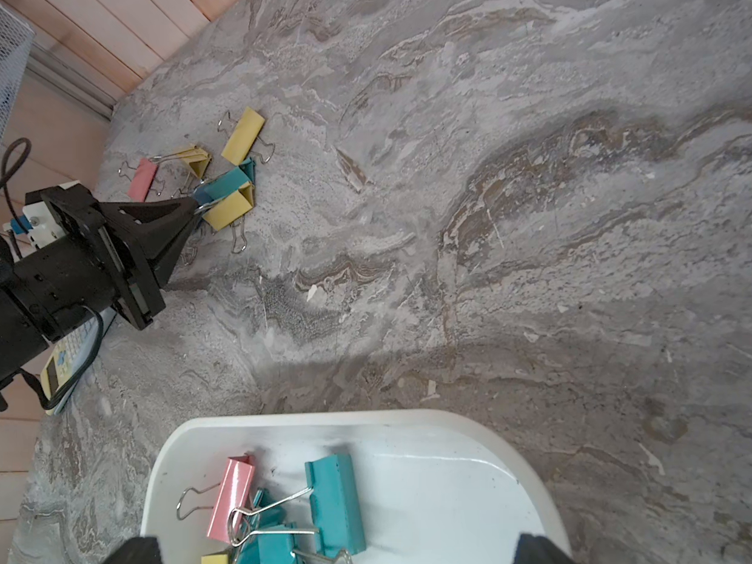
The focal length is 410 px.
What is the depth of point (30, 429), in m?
0.633
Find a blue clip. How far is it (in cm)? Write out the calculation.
Location: (336, 516)
Opposite edges: (311, 509), (358, 502)
Size in the image = sqrt((358 - 311)^2 + (509 - 502)^2) = 48 px
Actual size: about 2.9 cm
Depth = focal length * actual size / size in the image = 410 * 2.9 / 48 = 24.8 cm
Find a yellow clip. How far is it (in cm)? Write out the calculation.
Location: (251, 119)
Opposite edges: (230, 161), (256, 113)
Size in the image = sqrt((256 - 230)^2 + (161 - 113)^2) = 55 px
Actual size: about 5.1 cm
Depth = focal length * actual size / size in the image = 410 * 5.1 / 55 = 38.0 cm
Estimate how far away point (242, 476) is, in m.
0.279
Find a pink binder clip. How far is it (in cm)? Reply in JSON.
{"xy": [239, 465], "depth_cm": 28.1}
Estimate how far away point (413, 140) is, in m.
0.289
